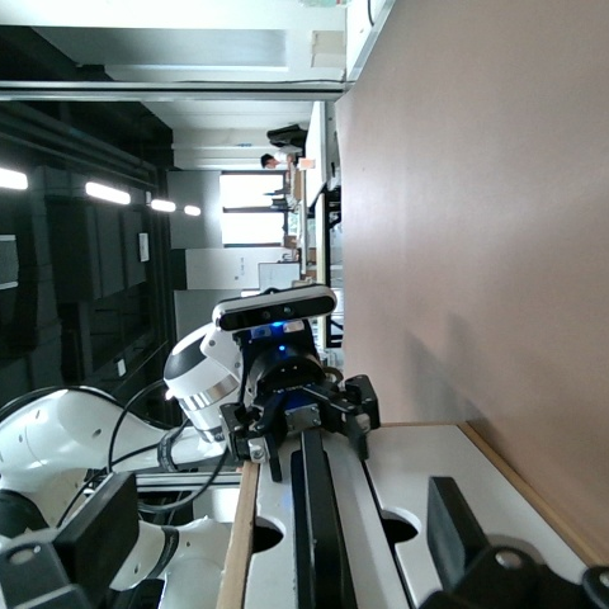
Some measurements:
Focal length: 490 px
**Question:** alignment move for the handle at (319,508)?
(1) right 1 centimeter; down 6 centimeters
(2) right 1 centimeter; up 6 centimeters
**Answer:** 1

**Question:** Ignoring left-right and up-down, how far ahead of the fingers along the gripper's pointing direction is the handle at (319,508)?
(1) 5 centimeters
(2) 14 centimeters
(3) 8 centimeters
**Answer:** 3

